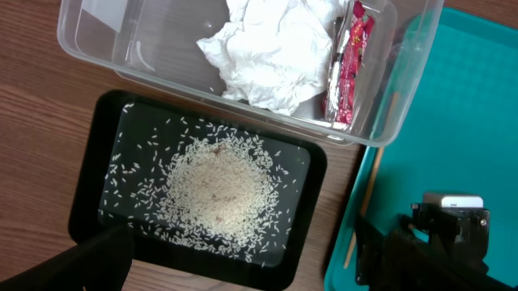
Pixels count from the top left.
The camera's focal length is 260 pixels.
Give the depth of the black tray located at (139, 120) relative to the camera. Use millimetres.
330mm
Which way must you shift to be aligned with the teal tray located at (450, 154): left or right?
Right
Estimate how far from the lens the teal tray located at (450, 154) is. Use millimetres.
345mm
